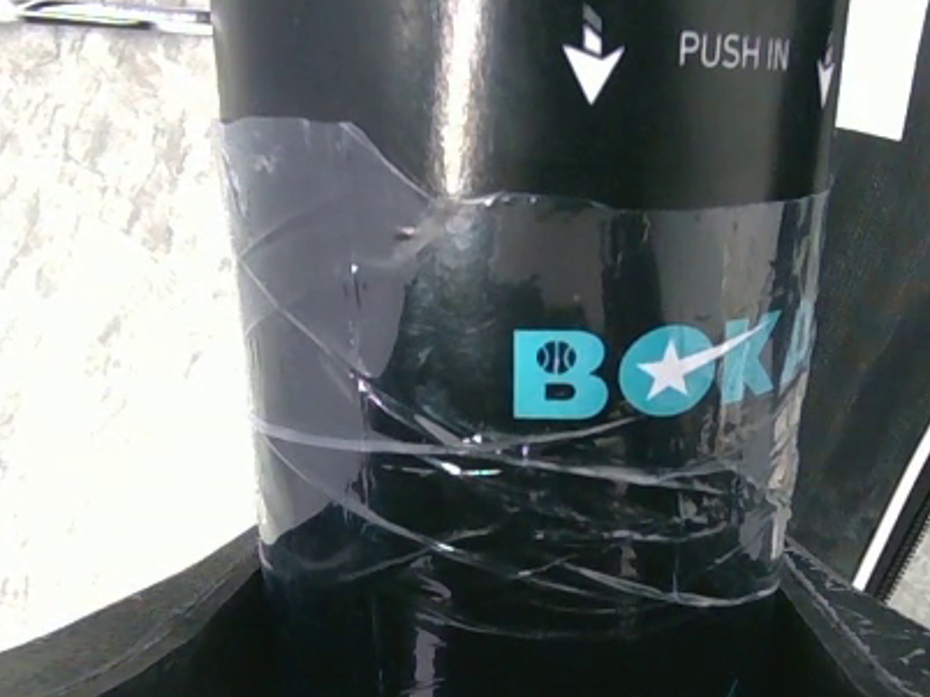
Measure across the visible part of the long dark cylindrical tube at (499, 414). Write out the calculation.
Real size ≈ 5.5 cm
Endpoints: (255, 414), (796, 414)
Size in the image = 796 − 255 = 541 px
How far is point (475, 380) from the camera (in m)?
0.076
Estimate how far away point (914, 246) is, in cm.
23.4
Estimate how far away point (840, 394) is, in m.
0.235
